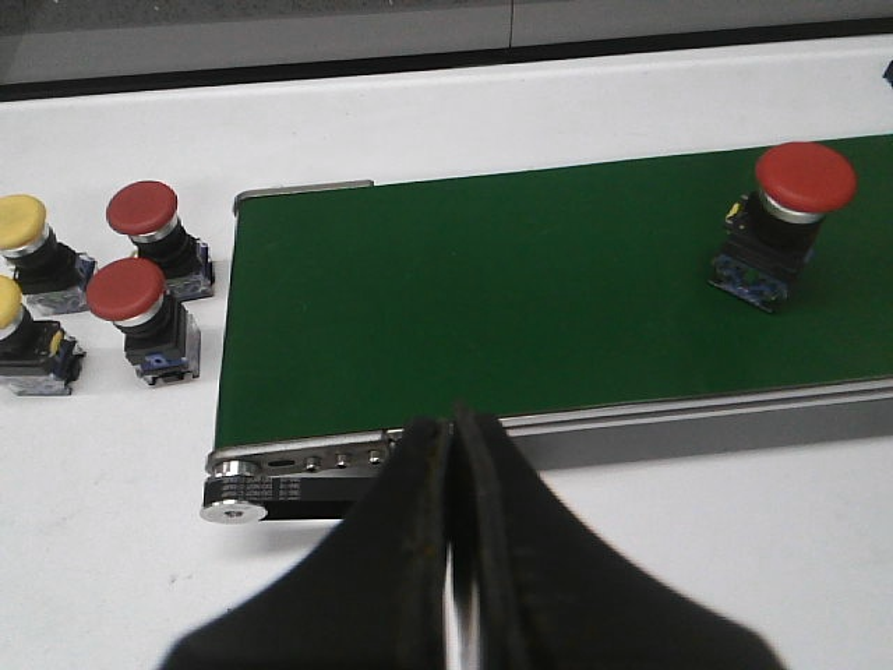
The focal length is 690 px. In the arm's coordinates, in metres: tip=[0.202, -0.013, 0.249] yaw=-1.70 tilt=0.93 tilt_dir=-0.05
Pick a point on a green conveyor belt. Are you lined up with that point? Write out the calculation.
Green conveyor belt: at (547, 289)
Spot straight below the gripper: (479, 662)
Gap right in the picture: about 0.038 m
Gap up in the picture: about 0.160 m
Picture right, in the arm's axes = (cos(yaw), sin(yaw)) = (cos(-1.70), sin(-1.70)) = (-0.129, -0.992)
Picture up, in the arm's axes = (-sin(yaw), cos(yaw)) = (0.992, -0.129)
Move = gap right * picture right + gap up * picture up = 0.038 * (-0.129, -0.992) + 0.160 * (0.992, -0.129) = (0.154, -0.058) m
Target = tip + move = (0.202, -0.013) + (0.154, -0.058) = (0.356, -0.071) m
Distance to move = sqrt(0.154^2 + (-0.058)^2) = 0.165 m
Lined up (within 0.02 m)? 0.165 >= 0.02, so no
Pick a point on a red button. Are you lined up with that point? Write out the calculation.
Red button: at (804, 175)
Spot straight below the gripper: (479, 662)
Gap right in the picture: about 0.143 m
Gap up in the picture: about 0.174 m
Picture right, in the arm's axes = (cos(yaw), sin(yaw)) = (cos(-1.70), sin(-1.70)) = (-0.129, -0.992)
Picture up, in the arm's axes = (-sin(yaw), cos(yaw)) = (0.992, -0.129)
Move = gap right * picture right + gap up * picture up = 0.143 * (-0.129, -0.992) + 0.174 * (0.992, -0.129) = (0.154, -0.164) m
Target = tip + move = (0.202, -0.013) + (0.154, -0.164) = (0.356, -0.177) m
Distance to move = sqrt(0.154^2 + (-0.164)^2) = 0.225 m
Lined up (within 0.02 m)? 0.225 >= 0.02, so no
